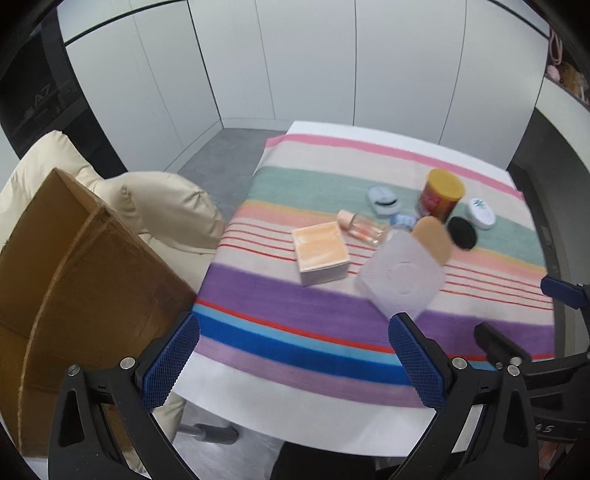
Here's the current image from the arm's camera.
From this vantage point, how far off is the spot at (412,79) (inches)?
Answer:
approximately 27.3 in
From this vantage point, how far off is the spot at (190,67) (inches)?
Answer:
approximately 34.8 in
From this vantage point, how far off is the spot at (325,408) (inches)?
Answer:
approximately 7.2 in
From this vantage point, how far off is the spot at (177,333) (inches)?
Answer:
approximately 3.2 in
